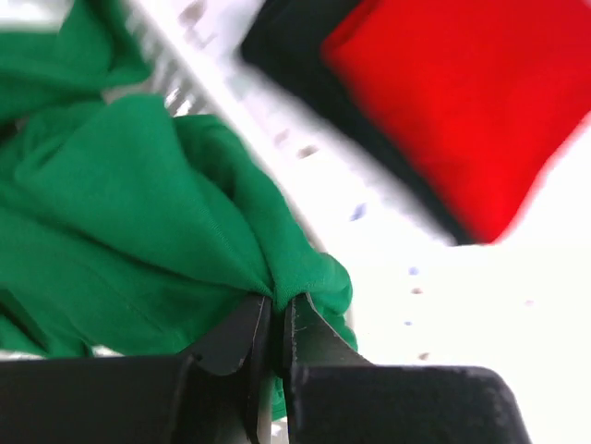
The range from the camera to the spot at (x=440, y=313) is 15.1 inches.
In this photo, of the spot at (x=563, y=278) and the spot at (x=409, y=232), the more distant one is the spot at (x=563, y=278).
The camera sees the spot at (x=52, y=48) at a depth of 7.2 inches.
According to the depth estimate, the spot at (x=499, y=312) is 16.5 inches from the camera.
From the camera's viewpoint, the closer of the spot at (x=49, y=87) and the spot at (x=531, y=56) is the spot at (x=49, y=87).
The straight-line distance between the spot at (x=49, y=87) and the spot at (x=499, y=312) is 18.3 inches.
